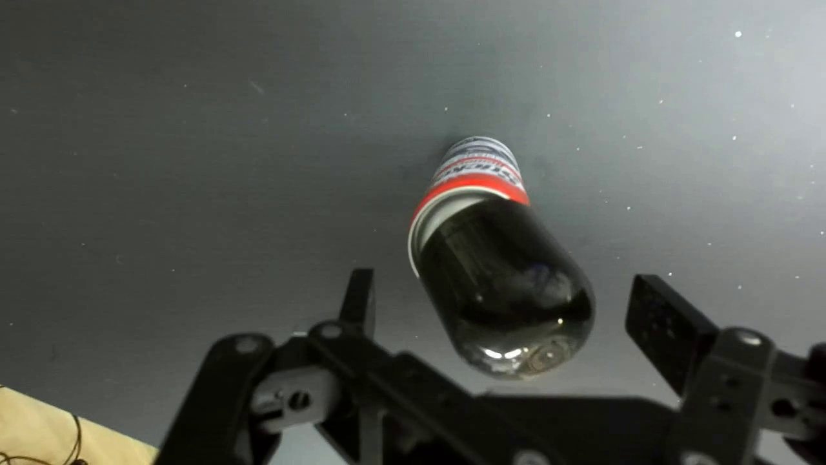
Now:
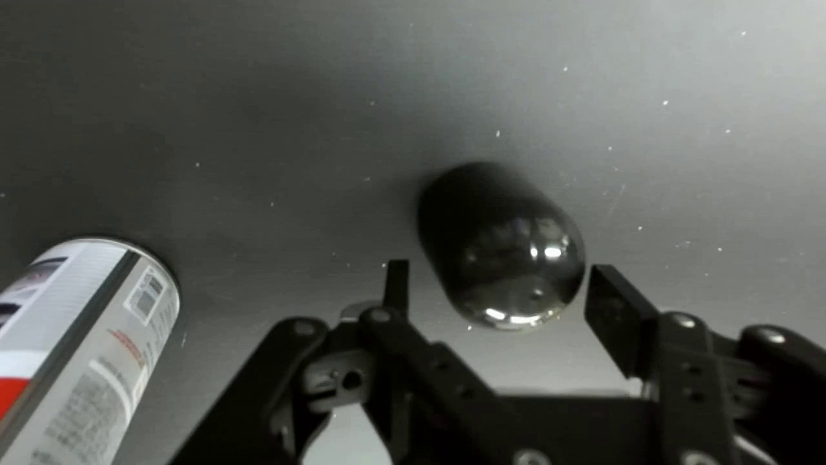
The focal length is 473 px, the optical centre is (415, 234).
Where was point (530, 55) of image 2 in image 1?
[769, 90]
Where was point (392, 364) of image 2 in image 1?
on the gripper
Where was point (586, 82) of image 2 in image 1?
[804, 115]
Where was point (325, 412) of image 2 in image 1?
on the gripper
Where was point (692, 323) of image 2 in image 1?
on the gripper
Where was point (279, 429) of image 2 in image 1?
on the gripper
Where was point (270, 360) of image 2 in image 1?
on the gripper
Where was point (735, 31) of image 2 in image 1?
out of view
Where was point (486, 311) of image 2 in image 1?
moved
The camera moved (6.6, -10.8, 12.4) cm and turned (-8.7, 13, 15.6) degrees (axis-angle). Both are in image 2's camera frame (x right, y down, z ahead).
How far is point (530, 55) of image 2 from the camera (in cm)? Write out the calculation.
Same point in image 1: (769, 90)
Lens distortion: small
With the camera's turn undone = (769, 90) rotated by (8.7, -13, -15.6) degrees = (587, -42)
Parallax in y = -42 − 55 = -97 px
Pixels from centre = -42 − 234 = -276 px
Depth = (focal length × move down − pixels from centre × move ahead) / parallax = (473 × (-10.8) − (-276) × 12.4) / (-97) = (-5108.4 − (-3422.4)) / (-97) = -1686 / (-97) = 17.4 cm
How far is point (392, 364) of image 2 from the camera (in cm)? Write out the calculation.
Same point in image 1: it moves with the camera, so can't triangulate
Depth by eye ≈ 9.7 cm
